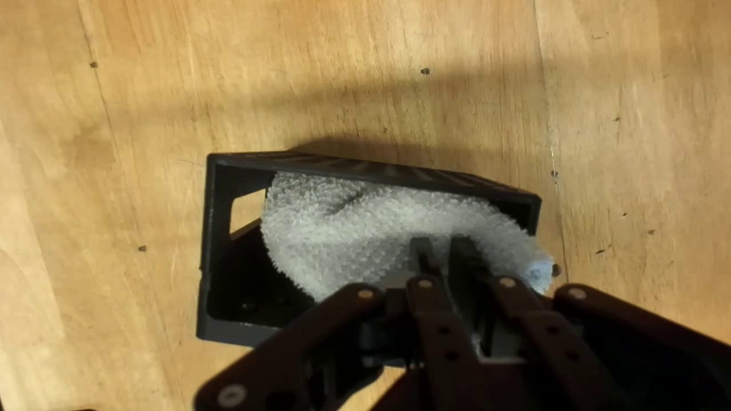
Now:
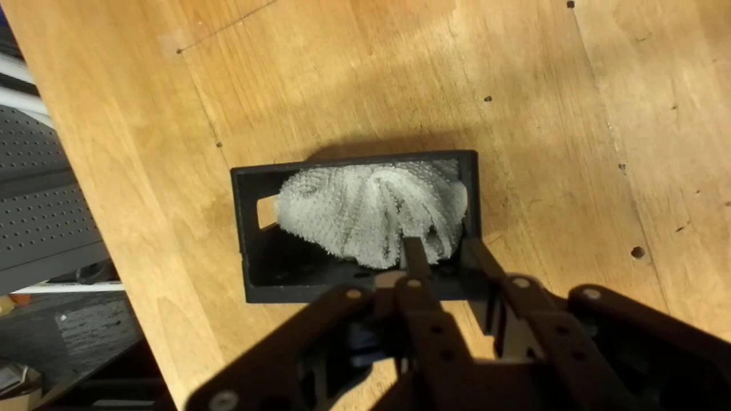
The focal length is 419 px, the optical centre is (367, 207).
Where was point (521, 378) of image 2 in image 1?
on the gripper
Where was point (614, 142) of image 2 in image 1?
[551, 146]
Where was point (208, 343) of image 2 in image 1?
[47, 310]
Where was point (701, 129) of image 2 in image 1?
[639, 147]
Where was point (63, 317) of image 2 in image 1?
out of view
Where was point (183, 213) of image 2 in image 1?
[35, 143]
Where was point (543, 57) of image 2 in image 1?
[492, 36]
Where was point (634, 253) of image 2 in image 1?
[550, 270]
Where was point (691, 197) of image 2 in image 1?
[617, 218]
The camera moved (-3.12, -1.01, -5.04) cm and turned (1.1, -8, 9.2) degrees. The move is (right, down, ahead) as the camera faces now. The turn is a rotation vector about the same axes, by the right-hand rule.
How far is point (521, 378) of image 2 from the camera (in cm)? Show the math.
In image 1: it moves with the camera, so can't triangulate
Estimated depth ~ 8.5 cm
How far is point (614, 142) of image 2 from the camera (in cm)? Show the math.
In image 1: (551, 146)
Lens distortion: small
With the camera's turn undone = (551, 146) rotated by (-1.1, 8, -9.2) degrees = (612, 114)
Shift in y = 114 - 142 = -28 px
Pixels from centre = 114 - 207 = -93 px
Depth = (focal length * move down - pixels from centre * move ahead) / shift = (419 * (-1.01) - (-93) * (-5.04)) / (-28) = (-423.19 - 468.72) / (-28) = -891.91 / (-28) = 31.9 cm
